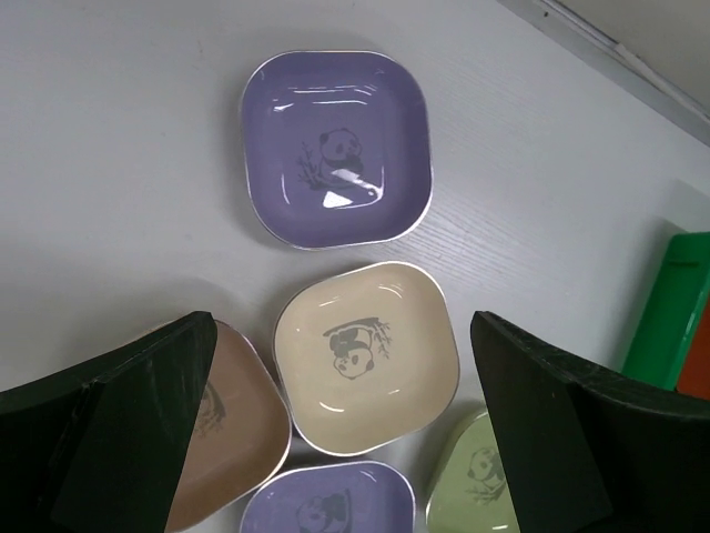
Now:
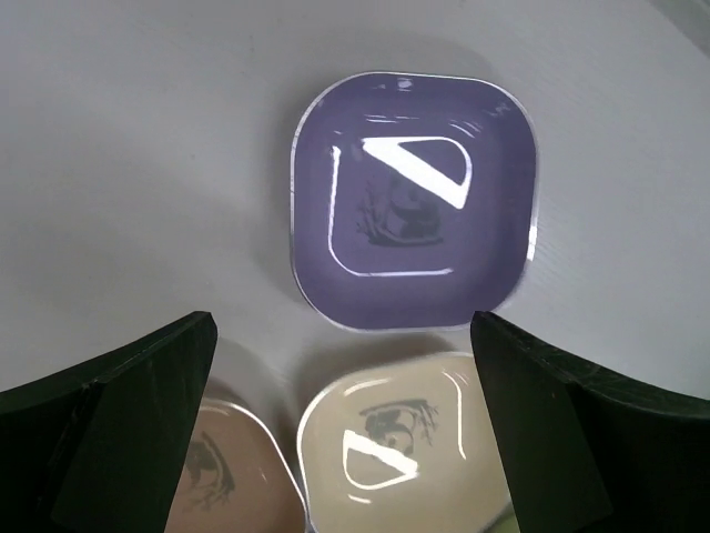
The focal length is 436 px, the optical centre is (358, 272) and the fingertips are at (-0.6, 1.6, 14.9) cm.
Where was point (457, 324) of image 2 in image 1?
[390, 238]
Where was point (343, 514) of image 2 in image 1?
[322, 423]
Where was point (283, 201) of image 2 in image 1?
[238, 163]
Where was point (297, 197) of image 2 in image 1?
[249, 155]
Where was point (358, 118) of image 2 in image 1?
[286, 90]
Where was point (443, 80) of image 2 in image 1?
[343, 54]
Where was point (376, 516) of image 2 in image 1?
[350, 423]
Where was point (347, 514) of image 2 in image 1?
[326, 423]
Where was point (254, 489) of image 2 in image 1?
[243, 412]
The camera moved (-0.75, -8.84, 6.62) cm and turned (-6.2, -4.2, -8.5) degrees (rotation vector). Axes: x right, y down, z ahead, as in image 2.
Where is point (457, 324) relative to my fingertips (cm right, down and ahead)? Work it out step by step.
In image 1: (390, 238)
Lens distortion: small
With the camera's turn undone = (390, 238) rotated by (6.2, 4.2, 8.5) degrees = (431, 197)
Shift in y = 197 - 324 = -127 px
Pixels from centre = 197 - 272 = -75 px
Depth = (focal length * move down - pixels from centre * move ahead) / shift = (436 * (-8.84) - (-75) * 6.62) / (-127) = (-3854.24 - (-496.5)) / (-127) = -3357.74 / (-127) = 26.4 cm
Right of the camera = (x - centre x) * depth / focal length = (457 - 358) * 26.4 / 436 = 6.0 cm
Down from the camera = (y - centre y) * depth / focal length = (324 - 272) * 26.4 / 436 = 3.1 cm
Offset = (right, down, depth) - fingertips = (6.0, 3.1, 26.4) - (-0.6, 1.6, 14.9) = (6.6, 1.5, 11.5) cm
Between the fingers? no
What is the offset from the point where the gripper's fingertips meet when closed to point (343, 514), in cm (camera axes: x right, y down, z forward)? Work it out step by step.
In image 1: (322, 423)
Lens distortion: small
With the camera's turn undone = (322, 423) rotated by (6.2, 4.2, 8.5) degrees = (337, 367)
Shift in y = 367 - 514 = -147 px
Pixels from centre = 367 - 272 = 95 px
Depth = (focal length * move down - pixels from centre * move ahead) / shift = (436 * (-8.84) - 95 * 6.62) / (-147) = (-3854.24 - 628.9) / (-147) = -4483.14 / (-147) = 30.5 cm
Right of the camera ≈ -1.1 cm
Down from the camera ≈ 17.1 cm
Offset = (right, down, depth) - fingertips = (-1.1, 17.1, 30.5) - (-0.6, 1.6, 14.9) = (-0.5, 15.5, 15.6) cm
Between the fingers? no
